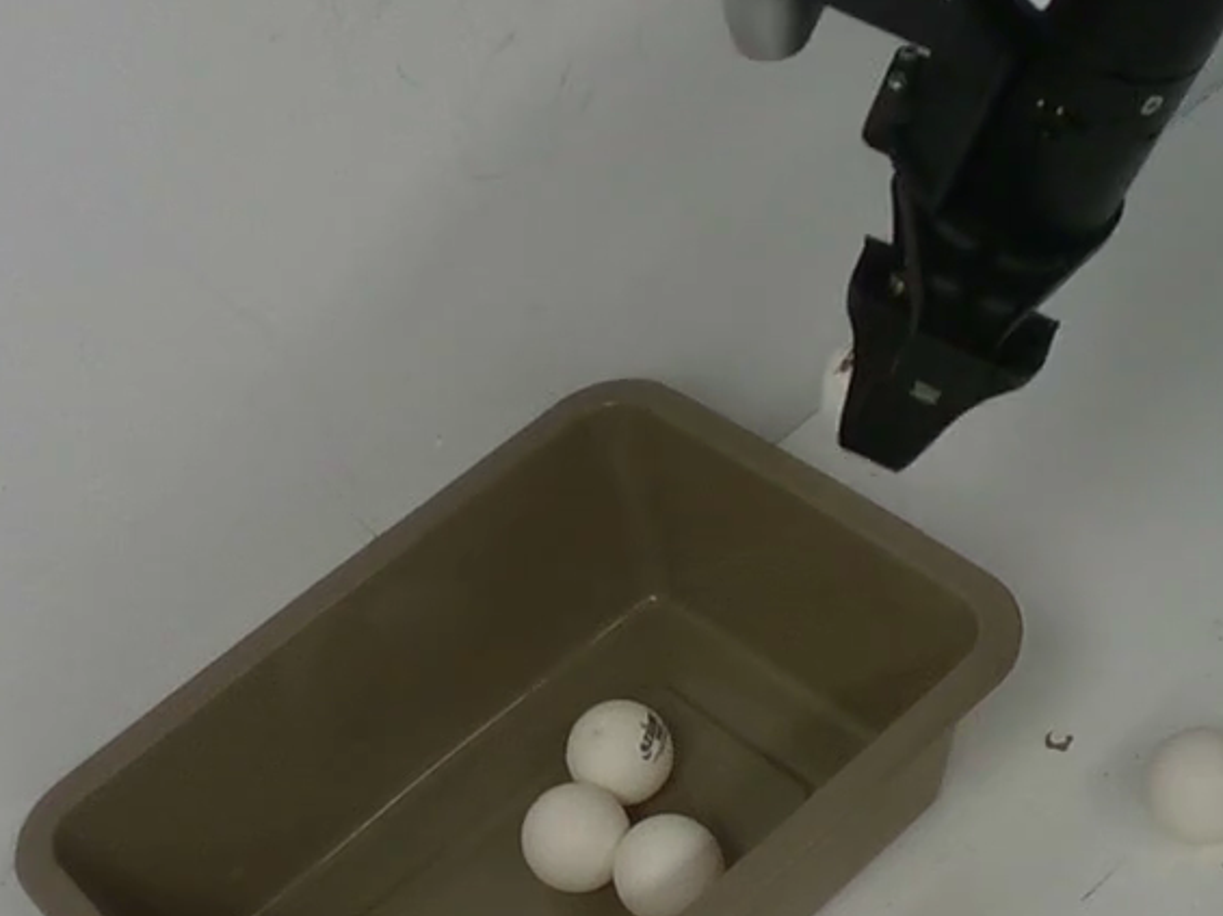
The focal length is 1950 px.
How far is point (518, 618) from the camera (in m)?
0.768
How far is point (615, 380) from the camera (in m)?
0.760
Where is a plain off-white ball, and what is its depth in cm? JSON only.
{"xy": [1208, 784], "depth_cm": 65.4}
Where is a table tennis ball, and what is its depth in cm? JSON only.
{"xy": [574, 823], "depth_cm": 69.5}
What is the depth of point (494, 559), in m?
0.748
